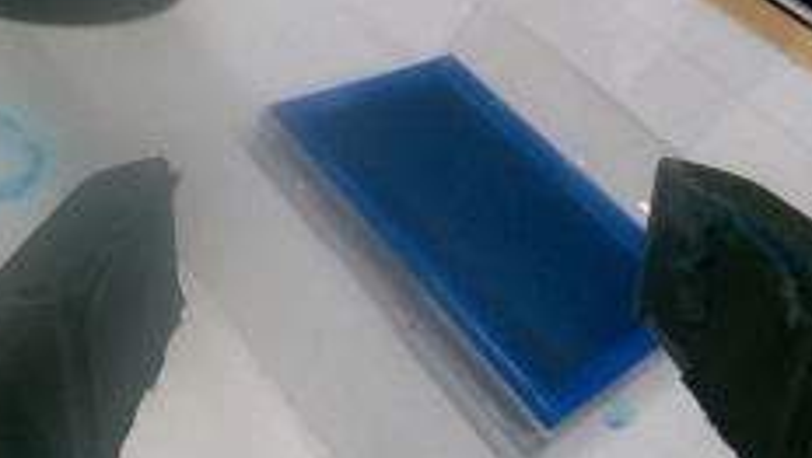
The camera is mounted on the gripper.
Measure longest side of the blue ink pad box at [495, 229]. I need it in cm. 12.9 centimeters
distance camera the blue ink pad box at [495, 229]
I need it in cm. 23.8 centimeters
